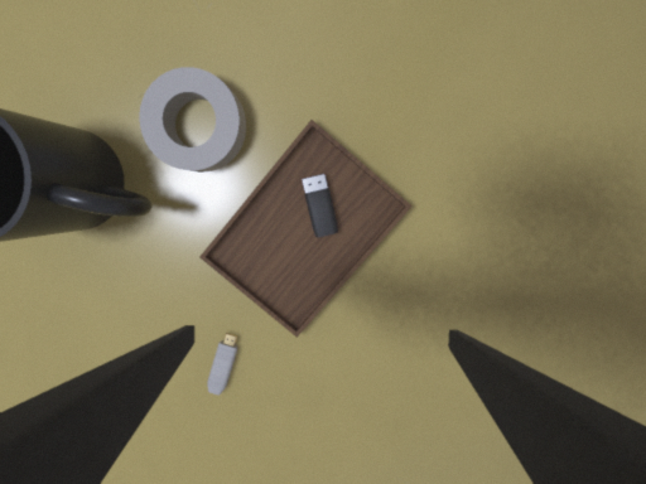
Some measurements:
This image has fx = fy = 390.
The approach-axis offset between the TCP and the mug @ [54, 169] is 6.5 centimetres.
Relative to the gripper's fingertips, the plug @ [319, 206] is positioned 0.2 centimetres to the left, 4.1 centimetres up and 11.4 centimetres forward.
Right now, the roll of tape @ [168, 107] is 17.7 centimetres from the gripper tips.
The separation between the fingertips and the tray @ [284, 236] measures 12.7 centimetres.
Counting only the direction the gripper points, the plug @ [222, 364] is ahead of the jaw tips by 11.9 centimetres.
